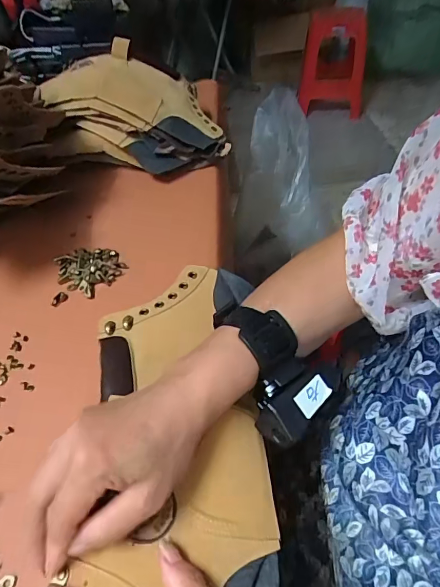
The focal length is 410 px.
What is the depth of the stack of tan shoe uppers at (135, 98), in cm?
54.8
